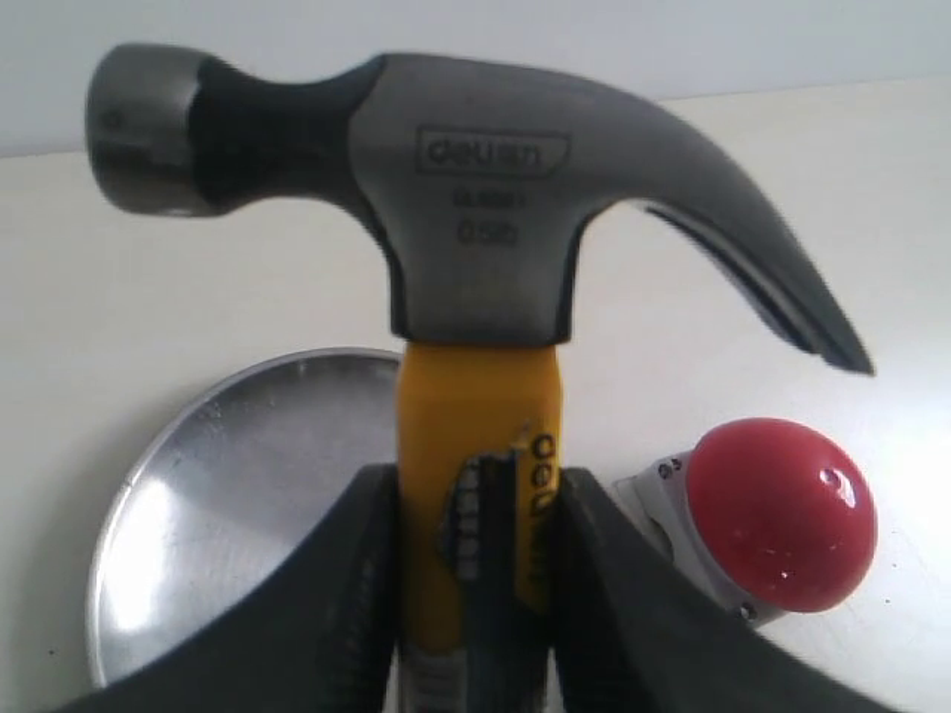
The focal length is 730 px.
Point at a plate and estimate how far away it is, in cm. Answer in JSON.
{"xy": [245, 471], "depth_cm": 31.1}
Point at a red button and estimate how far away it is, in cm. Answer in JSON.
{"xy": [780, 501], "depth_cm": 31.8}
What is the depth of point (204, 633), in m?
0.070
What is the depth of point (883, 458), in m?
0.450
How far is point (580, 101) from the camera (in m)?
0.087
